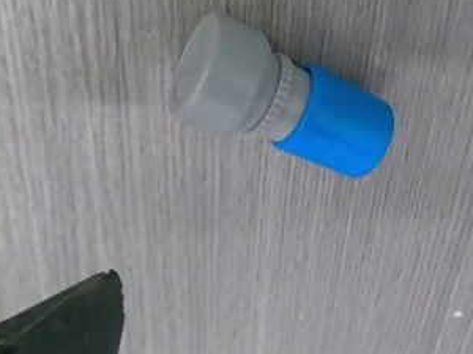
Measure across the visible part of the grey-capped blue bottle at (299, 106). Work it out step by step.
True size ≈ 6.6 cm
Edges: (180, 58), (389, 142)
Size in the image = √((389 − 180)² + (142 − 58)²) = 225 px
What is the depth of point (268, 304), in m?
0.255
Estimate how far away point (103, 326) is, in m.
0.134
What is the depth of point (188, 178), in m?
0.213
